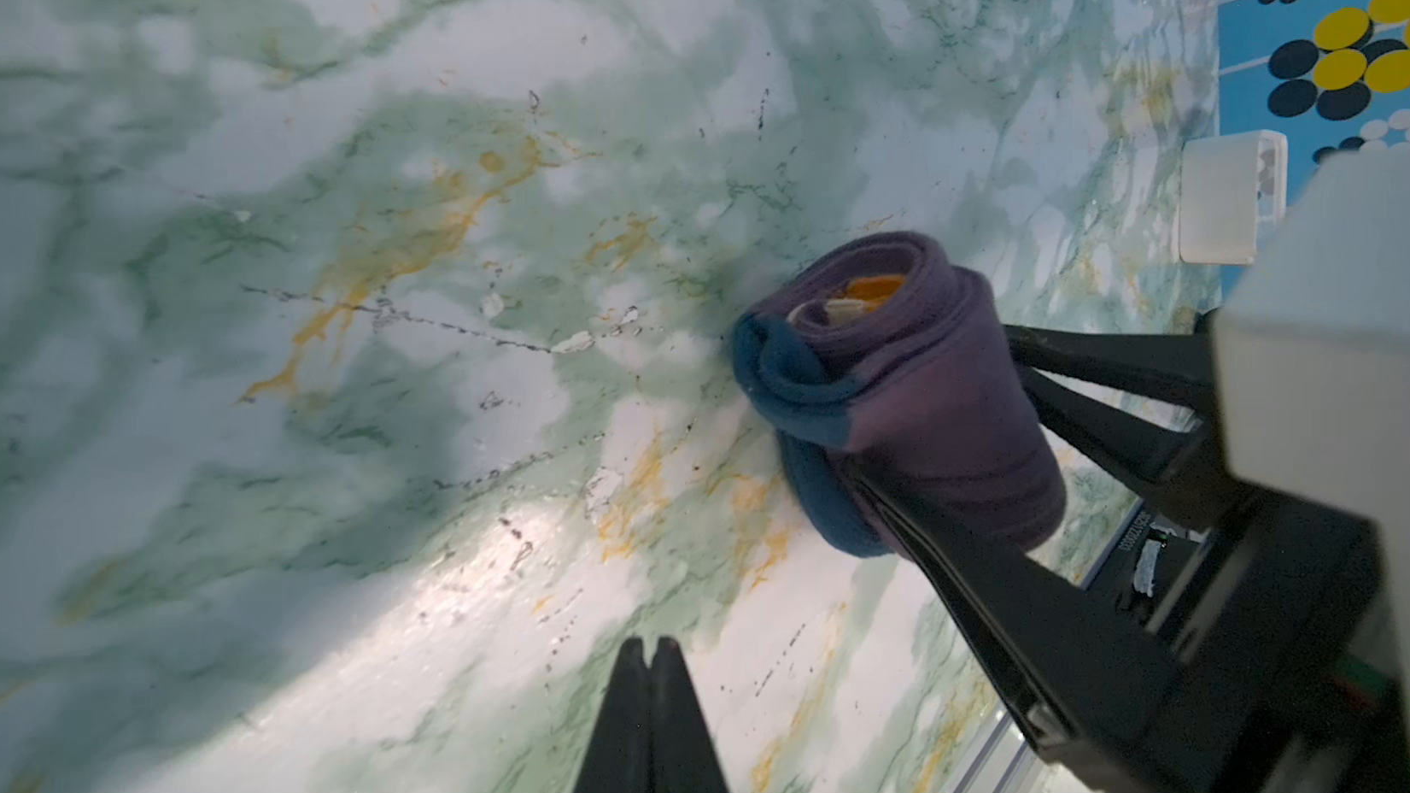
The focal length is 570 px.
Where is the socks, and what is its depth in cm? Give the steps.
Pixel: (908, 386)
Endpoints: (781, 455), (1015, 368)
Apparent size = √((1015 - 781)² + (455 - 368)²) = 250 px
Actual size ≈ 6.6 cm
Depth = focal length · actual size / apparent size = 570 · 6.6 / 250 = 15.0 cm
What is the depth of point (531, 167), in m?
0.131
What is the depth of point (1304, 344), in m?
0.061
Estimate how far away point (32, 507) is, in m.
0.088
